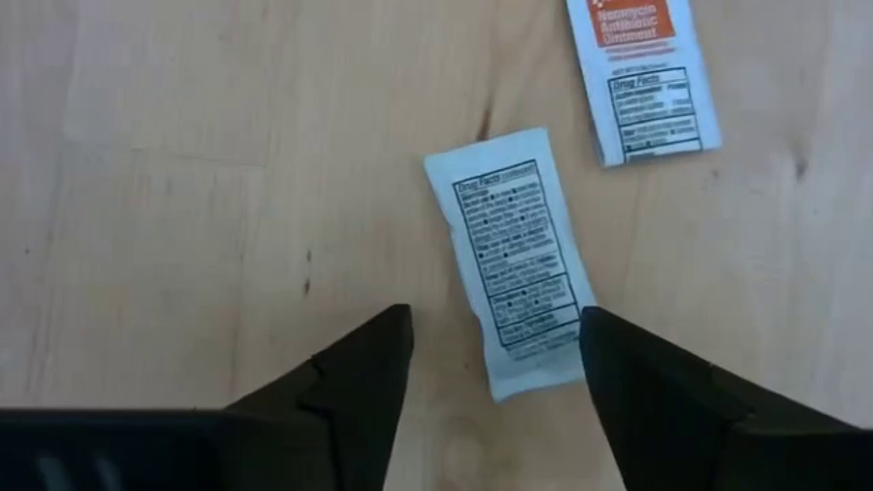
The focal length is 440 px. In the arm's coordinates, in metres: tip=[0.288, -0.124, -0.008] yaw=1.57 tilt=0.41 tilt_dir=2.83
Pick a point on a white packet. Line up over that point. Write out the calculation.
White packet: pixel (517, 259)
Going straight down, the gripper lands at: (480, 326)
Error right in the image: about 0.010 m
Error up in the image: about 0.016 m
Image right, in the arm's axes = (cos(yaw), sin(yaw)) = (cos(1.57), sin(1.57)) = (0.001, 1.000)
Image up, in the arm's axes = (-sin(yaw), cos(yaw)) = (-1.000, 0.001)
Move = error right * image right + error up * image up = 0.010 * (0.001, 1.000) + 0.016 * (-1.000, 0.001) = (-0.016, 0.010) m
Target = tip + move = (0.288, -0.124) + (-0.016, 0.010) = (0.272, -0.114) m
Distance to move = sqrt((-0.016)^2 + 0.010^2) = 0.019 m
Already lined up (within 0.02 m)? 0.019 < 0.02, so yes
